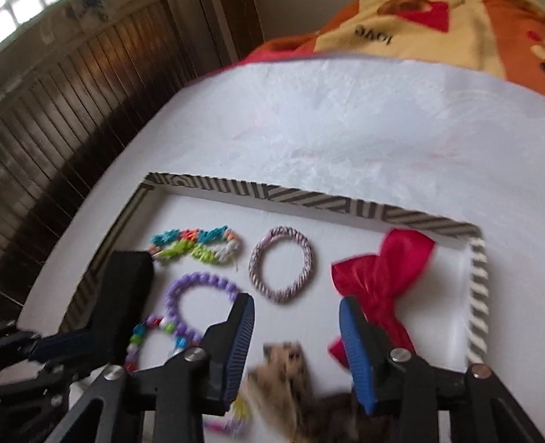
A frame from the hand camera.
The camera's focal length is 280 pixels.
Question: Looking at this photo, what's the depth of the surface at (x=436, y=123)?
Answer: 23.8 centimeters

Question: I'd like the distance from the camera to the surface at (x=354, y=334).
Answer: 8.9 centimeters

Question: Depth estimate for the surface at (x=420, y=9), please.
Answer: 30.0 centimeters

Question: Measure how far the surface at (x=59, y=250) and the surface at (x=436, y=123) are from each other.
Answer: 49.9 centimeters

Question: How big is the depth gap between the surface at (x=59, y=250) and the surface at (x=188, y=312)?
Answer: 8.8 centimeters

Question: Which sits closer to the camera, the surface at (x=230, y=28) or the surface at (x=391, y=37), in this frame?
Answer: the surface at (x=391, y=37)

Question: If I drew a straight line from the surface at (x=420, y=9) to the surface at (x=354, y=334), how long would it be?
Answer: 48.6 centimeters

